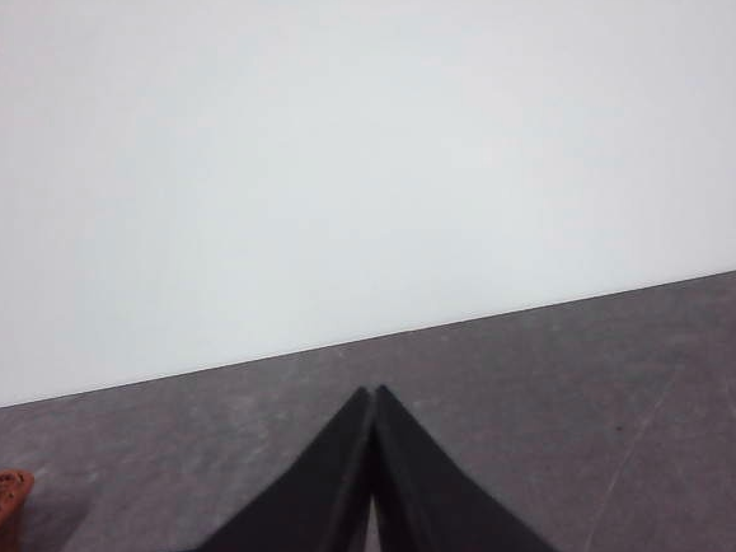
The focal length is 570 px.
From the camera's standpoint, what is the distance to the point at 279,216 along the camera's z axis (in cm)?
73.0

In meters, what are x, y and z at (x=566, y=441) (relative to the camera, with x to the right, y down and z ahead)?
(0.167, 0.140, 0.486)

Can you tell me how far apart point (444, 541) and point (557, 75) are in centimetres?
68.2

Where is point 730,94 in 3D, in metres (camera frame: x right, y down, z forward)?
(0.420, -0.210, 0.662)

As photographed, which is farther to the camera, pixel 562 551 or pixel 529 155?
pixel 529 155

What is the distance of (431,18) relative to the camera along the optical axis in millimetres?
647

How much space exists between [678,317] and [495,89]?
33.4 centimetres

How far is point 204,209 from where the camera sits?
73.0cm

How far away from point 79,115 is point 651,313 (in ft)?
2.38

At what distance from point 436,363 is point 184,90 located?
441 millimetres

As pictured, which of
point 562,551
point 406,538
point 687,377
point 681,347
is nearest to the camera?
point 406,538

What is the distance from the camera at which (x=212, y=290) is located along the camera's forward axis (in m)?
0.77

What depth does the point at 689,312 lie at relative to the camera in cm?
65.8

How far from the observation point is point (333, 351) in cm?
77.4

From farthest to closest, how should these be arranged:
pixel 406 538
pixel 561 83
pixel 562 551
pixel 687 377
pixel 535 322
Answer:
pixel 535 322, pixel 561 83, pixel 687 377, pixel 562 551, pixel 406 538

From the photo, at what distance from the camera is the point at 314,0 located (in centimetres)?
64.6

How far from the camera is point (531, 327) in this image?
2.324 ft

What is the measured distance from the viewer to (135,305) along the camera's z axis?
77.9cm

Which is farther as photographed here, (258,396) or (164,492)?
(258,396)

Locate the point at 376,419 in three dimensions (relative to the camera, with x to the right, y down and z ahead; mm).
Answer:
(2, 26, 105)

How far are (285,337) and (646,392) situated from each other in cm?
45.0

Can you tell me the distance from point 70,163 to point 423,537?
2.520ft

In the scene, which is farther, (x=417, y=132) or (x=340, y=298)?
(x=340, y=298)
